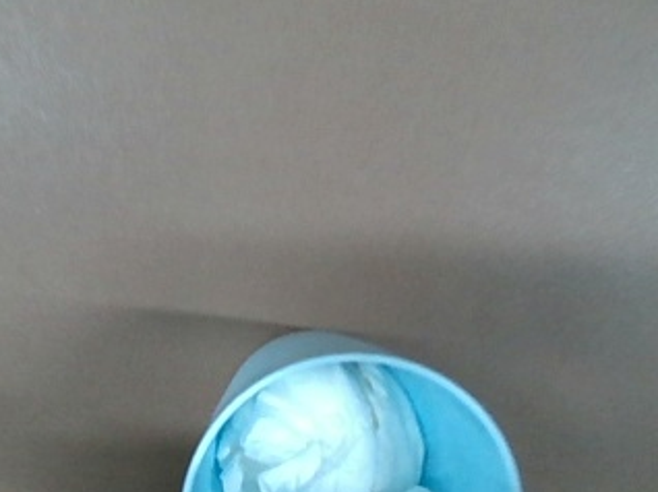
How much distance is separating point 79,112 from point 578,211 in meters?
0.16

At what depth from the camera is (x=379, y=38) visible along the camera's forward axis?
0.834ft

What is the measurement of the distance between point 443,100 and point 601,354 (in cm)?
9.9

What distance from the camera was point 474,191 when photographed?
0.26 m

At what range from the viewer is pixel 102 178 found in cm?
24.6

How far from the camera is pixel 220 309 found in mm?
254

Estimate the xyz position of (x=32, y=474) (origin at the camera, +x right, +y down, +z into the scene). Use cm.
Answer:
(-9.7, 7.5, 25.0)

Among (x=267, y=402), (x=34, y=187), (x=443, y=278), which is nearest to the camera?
(x=267, y=402)

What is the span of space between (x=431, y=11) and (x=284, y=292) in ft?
0.33

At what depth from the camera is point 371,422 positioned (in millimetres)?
223

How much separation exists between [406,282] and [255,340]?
0.05 m

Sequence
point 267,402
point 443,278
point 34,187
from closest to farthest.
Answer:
point 267,402 → point 34,187 → point 443,278

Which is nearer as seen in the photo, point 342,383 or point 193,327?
point 342,383

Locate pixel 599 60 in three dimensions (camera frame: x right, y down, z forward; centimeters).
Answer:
(8.4, -5.8, 26.5)

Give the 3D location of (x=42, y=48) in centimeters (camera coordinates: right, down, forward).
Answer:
(-8.8, -6.1, 23.9)

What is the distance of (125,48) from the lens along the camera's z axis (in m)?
0.24

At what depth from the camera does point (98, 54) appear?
0.794 ft

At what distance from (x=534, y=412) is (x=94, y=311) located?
14.8cm

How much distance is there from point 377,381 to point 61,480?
0.11 meters

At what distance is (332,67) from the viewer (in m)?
0.25

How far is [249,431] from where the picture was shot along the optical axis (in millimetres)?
221

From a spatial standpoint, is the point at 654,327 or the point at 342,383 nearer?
the point at 342,383

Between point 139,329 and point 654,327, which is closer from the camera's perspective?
point 139,329
